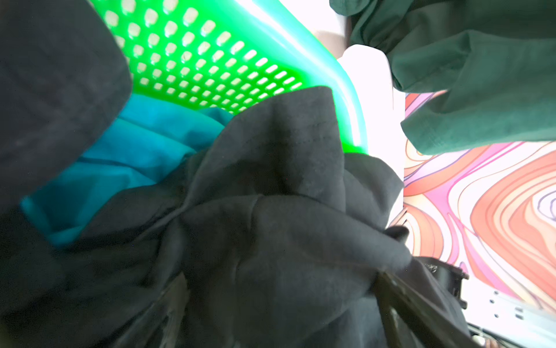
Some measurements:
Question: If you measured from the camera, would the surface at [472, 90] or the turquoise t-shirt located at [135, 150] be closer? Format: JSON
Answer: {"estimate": "turquoise t-shirt located at [135, 150]"}

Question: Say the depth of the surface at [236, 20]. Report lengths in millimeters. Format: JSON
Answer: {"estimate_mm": 80}

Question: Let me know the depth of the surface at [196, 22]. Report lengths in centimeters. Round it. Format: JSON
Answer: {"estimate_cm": 8}

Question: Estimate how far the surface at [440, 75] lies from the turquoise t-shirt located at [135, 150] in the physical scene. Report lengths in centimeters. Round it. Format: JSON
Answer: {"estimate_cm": 31}

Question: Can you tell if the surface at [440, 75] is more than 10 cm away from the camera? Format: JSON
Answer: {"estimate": true}

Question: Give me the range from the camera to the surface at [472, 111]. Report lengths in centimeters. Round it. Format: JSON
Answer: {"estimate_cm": 18}

